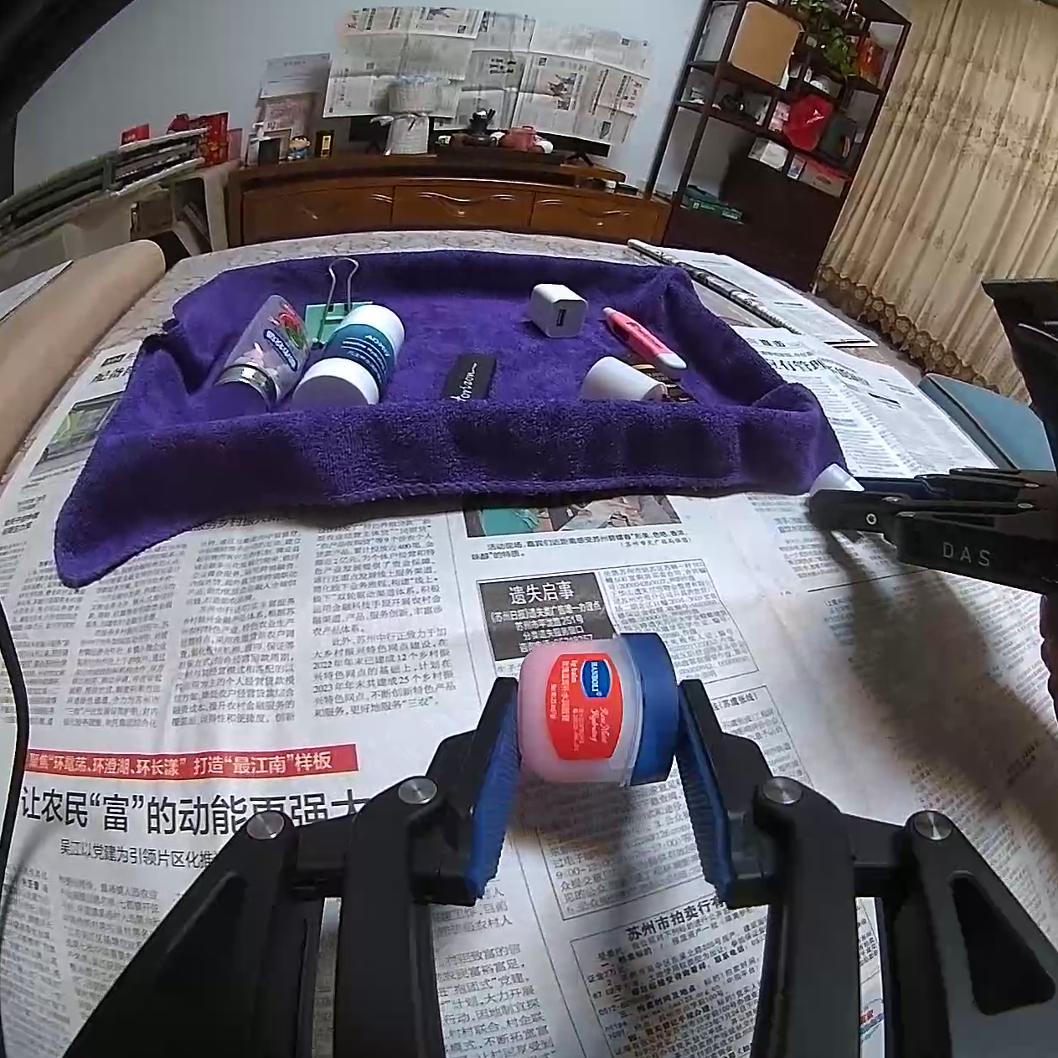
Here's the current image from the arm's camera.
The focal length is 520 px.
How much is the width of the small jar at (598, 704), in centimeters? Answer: approximately 3.4 centimeters
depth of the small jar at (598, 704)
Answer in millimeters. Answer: approximately 103 millimeters
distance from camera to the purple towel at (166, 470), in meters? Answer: approximately 0.136 meters
